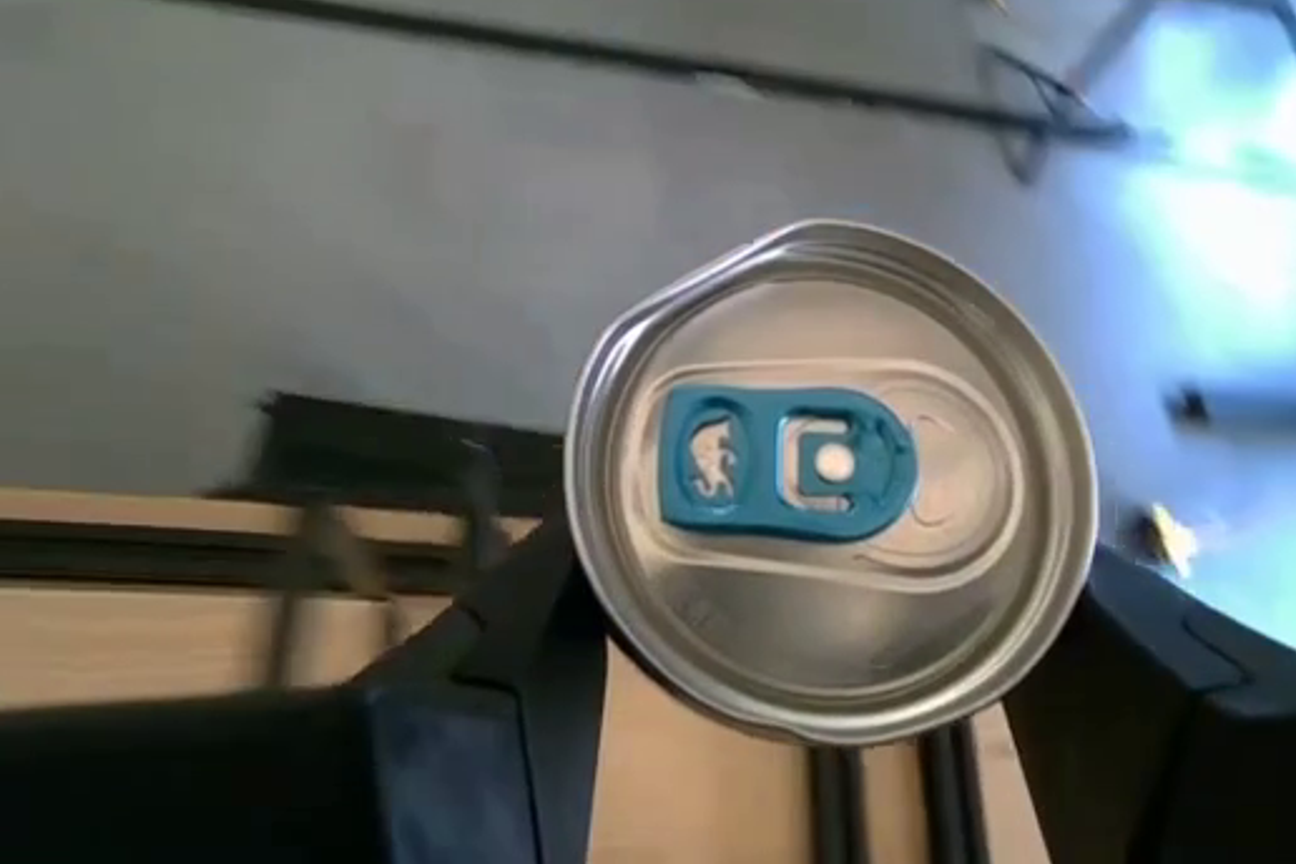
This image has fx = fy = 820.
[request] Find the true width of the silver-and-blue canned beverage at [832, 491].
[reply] 54 millimetres
